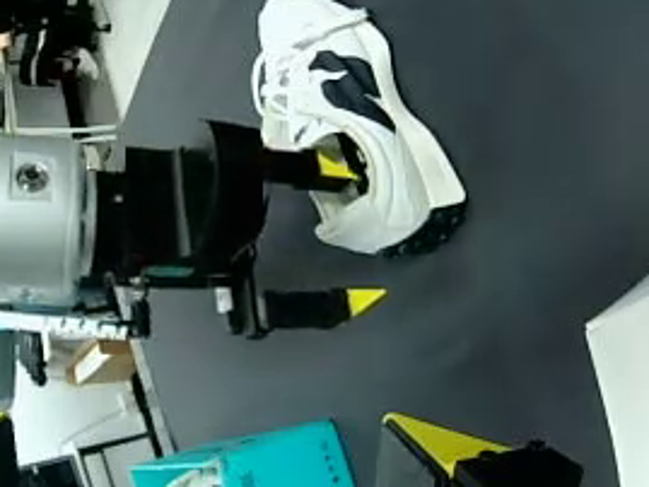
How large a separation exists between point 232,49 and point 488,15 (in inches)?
15.02

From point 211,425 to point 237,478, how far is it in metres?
0.386

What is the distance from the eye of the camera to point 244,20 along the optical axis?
23.62 inches

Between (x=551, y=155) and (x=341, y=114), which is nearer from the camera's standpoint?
(x=551, y=155)

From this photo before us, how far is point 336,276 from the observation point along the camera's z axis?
1.794ft

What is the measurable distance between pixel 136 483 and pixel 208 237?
708mm

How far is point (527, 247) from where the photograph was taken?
1.218 feet

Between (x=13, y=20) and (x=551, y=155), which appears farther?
(x=13, y=20)

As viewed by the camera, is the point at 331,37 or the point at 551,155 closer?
the point at 551,155

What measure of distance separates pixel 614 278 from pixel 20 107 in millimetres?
4188

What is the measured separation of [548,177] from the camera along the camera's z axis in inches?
13.76

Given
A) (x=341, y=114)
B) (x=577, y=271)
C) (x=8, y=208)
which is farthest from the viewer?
(x=341, y=114)

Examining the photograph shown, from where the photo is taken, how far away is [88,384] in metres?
2.979

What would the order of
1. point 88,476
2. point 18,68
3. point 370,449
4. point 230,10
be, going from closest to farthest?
point 370,449, point 230,10, point 88,476, point 18,68

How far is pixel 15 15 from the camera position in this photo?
2743 mm

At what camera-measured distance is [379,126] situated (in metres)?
0.393

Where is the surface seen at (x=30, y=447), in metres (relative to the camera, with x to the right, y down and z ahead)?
(-1.800, 1.343, 2.666)

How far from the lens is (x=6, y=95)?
297.6 centimetres

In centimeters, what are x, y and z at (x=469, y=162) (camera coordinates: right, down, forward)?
(12.0, -6.4, 40.2)

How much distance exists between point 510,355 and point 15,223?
36.5 cm

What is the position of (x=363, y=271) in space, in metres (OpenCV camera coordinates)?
(0.039, 0.028, 0.513)

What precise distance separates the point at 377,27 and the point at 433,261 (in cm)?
21.8

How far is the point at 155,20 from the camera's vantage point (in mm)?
2510
